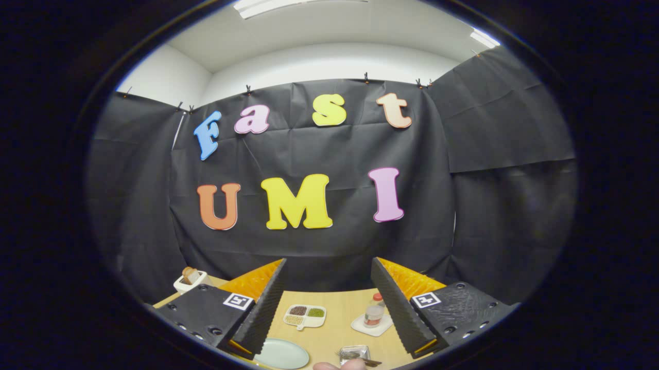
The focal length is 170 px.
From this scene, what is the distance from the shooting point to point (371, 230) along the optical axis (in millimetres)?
777

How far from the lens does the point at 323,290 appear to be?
2.435ft

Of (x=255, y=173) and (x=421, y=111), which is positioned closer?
(x=255, y=173)

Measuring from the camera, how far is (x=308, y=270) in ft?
2.452

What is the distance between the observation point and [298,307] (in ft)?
1.656

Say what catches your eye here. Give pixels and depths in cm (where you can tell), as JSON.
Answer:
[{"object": "divided dish", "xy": [305, 315]}, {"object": "plate", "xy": [282, 353]}, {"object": "coaster", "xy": [371, 326]}, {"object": "table", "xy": [340, 303], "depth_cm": 54.8}, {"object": "wooden desk", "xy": [337, 329]}, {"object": "wire cutlery holder", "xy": [354, 354]}]

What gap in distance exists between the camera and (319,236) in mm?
765

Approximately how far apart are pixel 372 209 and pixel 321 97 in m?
0.763

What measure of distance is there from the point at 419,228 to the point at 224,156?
1165 mm

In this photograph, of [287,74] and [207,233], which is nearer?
[207,233]

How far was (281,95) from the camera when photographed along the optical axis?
803mm

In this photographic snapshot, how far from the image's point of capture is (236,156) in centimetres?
76.1

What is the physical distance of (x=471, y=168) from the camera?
2.168ft

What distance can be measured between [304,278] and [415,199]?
77.1cm

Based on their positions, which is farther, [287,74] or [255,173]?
[287,74]

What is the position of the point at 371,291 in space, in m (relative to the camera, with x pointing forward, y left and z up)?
(0.627, -0.180, -0.567)

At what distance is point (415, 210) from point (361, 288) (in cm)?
58.7

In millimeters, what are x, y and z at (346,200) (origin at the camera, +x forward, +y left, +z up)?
(786, -59, -67)
